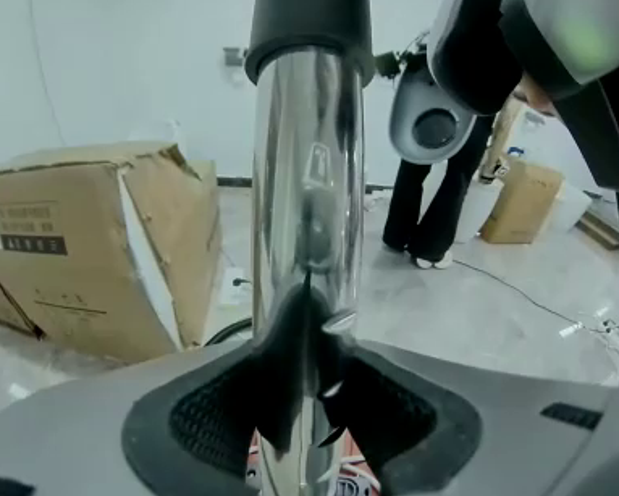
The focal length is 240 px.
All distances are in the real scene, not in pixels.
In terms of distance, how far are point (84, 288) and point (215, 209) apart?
0.716m

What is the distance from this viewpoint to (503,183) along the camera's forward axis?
1429mm

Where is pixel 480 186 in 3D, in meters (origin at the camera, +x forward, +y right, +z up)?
(1.314, 1.065, 0.356)

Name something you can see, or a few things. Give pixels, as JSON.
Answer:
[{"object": "shiny chrome wand", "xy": [309, 184]}]

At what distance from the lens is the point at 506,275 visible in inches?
52.20

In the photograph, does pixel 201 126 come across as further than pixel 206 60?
Yes

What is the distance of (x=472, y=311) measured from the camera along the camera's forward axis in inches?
42.39

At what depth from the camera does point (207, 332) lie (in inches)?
33.77

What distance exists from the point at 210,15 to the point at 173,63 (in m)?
0.447

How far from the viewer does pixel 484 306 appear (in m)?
1.107

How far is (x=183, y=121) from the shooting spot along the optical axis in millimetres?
1600

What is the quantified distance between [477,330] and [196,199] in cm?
128.4

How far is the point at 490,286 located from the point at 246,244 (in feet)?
4.612

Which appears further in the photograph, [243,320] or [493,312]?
[493,312]

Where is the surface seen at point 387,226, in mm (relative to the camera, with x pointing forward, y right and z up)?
(1468, 479, 125)

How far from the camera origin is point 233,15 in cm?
120.4

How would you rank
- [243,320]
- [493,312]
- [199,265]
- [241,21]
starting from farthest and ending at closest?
[241,21] → [493,312] → [243,320] → [199,265]

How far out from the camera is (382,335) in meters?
0.939
